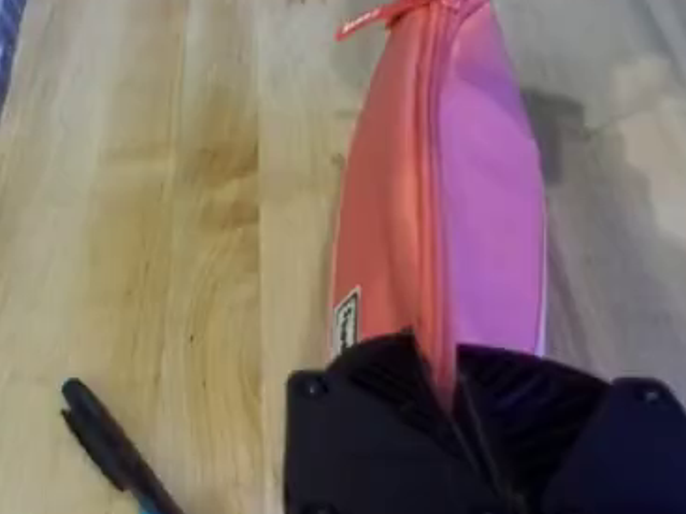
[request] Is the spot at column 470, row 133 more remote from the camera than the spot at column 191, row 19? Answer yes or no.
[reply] no
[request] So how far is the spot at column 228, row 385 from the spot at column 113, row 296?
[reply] That's roughly 0.08 metres.
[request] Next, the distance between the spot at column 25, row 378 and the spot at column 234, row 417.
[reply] They're about 0.10 metres apart.
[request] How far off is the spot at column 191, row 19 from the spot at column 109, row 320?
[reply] They're about 0.23 metres apart.
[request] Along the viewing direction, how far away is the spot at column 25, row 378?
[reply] About 0.30 metres from the camera.
